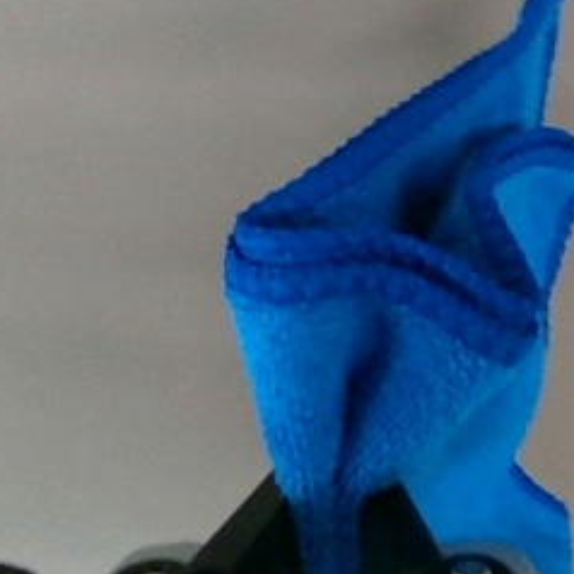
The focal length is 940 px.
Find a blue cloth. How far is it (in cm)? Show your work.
Location: (387, 278)
Opposite edges: (237, 329), (546, 329)
Apparent size = 546 - 237 = 309 px
Actual size ≈ 4.5 cm
Distance from the camera = focal length · actual size / apparent size = 940 · 4.5 / 309 = 13.7 cm
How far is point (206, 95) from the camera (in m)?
0.391
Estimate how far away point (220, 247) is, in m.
0.411
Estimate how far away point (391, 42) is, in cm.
36.1
